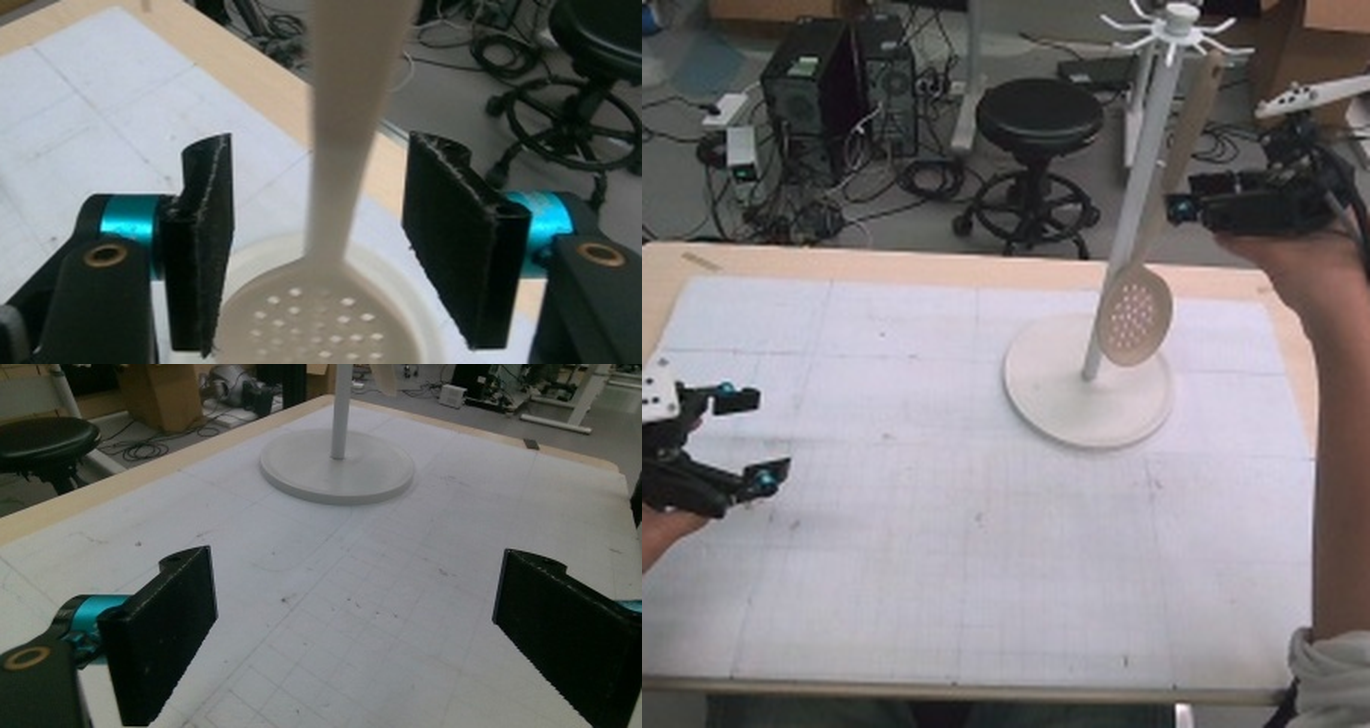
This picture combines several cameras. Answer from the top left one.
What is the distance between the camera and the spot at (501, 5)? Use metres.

Looks like 1.660 metres.

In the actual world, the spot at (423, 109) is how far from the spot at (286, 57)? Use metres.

Just about 0.471 metres.

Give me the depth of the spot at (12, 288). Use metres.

The spot at (12, 288) sits about 0.389 metres away.

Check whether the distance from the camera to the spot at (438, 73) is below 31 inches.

no

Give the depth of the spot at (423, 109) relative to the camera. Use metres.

The depth is 1.522 metres.

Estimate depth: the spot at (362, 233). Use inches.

Its depth is about 17.3 inches.

